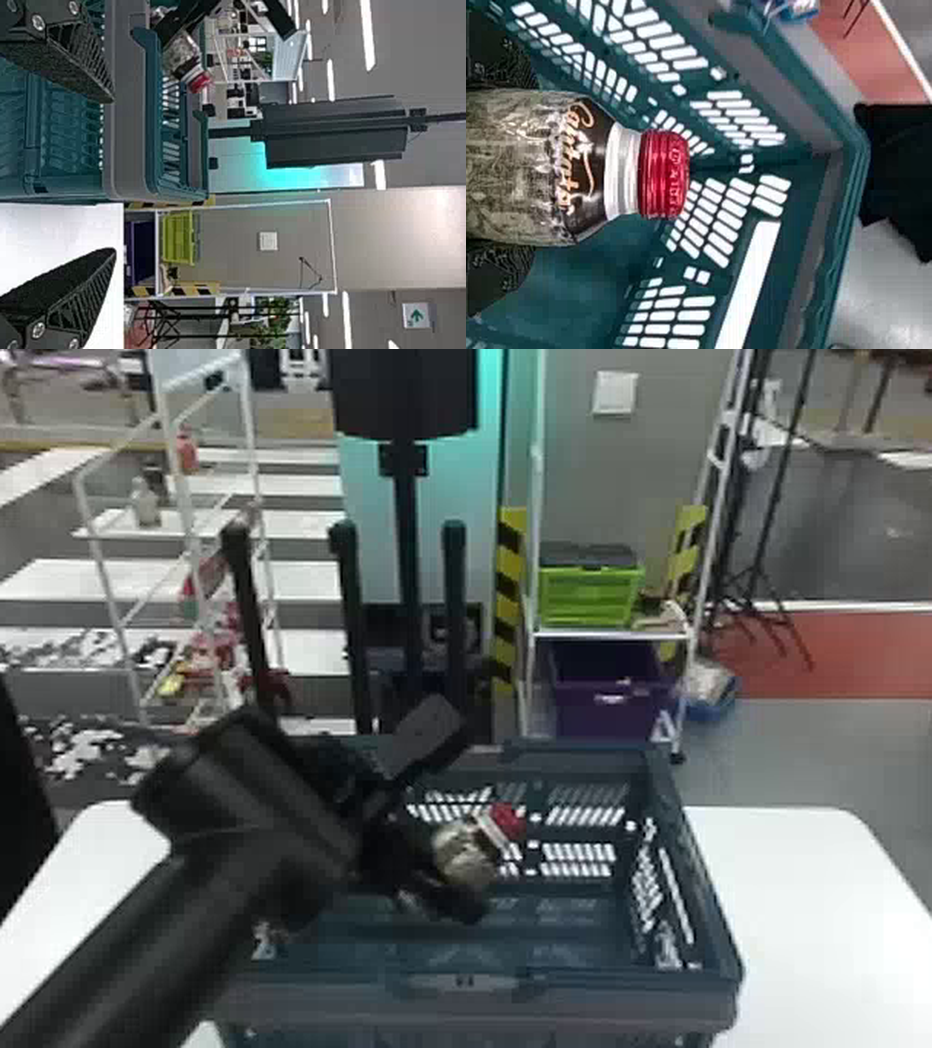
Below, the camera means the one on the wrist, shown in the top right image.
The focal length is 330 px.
Edge to edge, how wide is the white collar at (621, 170)?
Approx. 14 mm.
Jaw opening for the red cap at (664, 172)?
Approx. 23 mm.
I need the length of the red cap at (664, 172).
Approx. 40 mm.
What is the longest dimension of the white collar at (621, 170)?
Approx. 40 mm.
Give me the direct distance from the red cap at (664, 172) to the white collar at (621, 170).
Approx. 19 mm.
